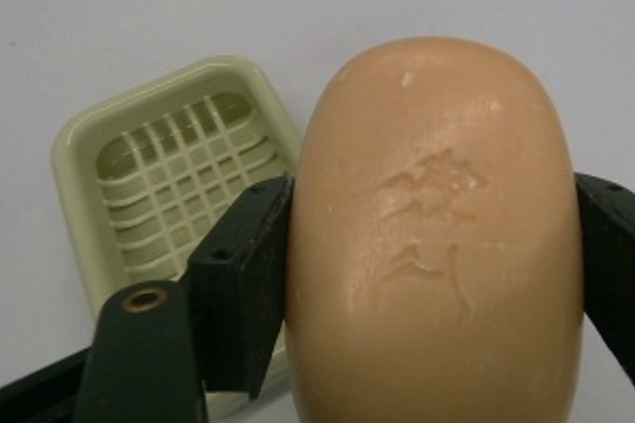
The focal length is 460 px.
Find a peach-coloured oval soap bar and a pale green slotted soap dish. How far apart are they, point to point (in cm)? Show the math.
Peach-coloured oval soap bar: pixel (434, 281), depth ~ 7.2 cm
Pale green slotted soap dish: pixel (160, 154), depth ~ 18.6 cm
Gap in the image plane ~ 10.1 cm
Depth gap = 18.6 - 7.2 = 11.4 cm
Total distance = sqrt(gap in the image plane**2 + depth gap**2) = sqrt(10.1**2 + 11.4**2) = 15.2 cm
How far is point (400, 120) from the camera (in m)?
0.080
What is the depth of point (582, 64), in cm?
22.3
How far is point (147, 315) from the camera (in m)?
0.062
